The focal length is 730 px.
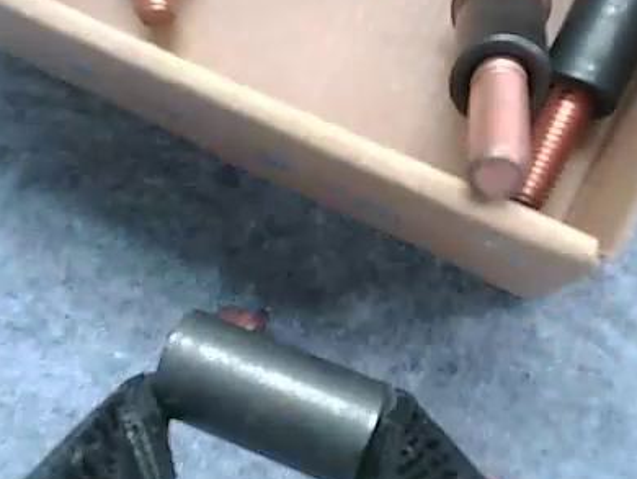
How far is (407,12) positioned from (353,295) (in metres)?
0.066

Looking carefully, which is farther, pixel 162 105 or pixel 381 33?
pixel 381 33

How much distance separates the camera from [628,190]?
125mm

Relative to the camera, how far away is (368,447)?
0.111m

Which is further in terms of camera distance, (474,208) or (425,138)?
(425,138)

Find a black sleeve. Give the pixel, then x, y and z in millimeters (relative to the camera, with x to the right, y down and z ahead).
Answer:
[270,399], at (-7, 24, 111)

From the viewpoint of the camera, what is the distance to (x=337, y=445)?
109 mm

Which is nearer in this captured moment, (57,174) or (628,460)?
(628,460)

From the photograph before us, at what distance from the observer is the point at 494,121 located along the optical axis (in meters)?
0.117

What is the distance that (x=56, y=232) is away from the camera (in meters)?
0.176

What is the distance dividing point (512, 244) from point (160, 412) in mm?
62

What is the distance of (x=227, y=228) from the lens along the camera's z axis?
17.2 centimetres

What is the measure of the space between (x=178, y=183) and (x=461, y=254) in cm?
6.9

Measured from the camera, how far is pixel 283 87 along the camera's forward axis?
0.570ft

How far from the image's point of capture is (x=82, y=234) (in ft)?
0.575

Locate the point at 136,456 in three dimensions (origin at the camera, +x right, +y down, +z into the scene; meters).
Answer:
(-0.027, 0.032, 0.106)

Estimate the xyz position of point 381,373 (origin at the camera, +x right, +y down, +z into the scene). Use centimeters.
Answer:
(1.4, 3.0, 16.3)

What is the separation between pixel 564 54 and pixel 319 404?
0.296 ft
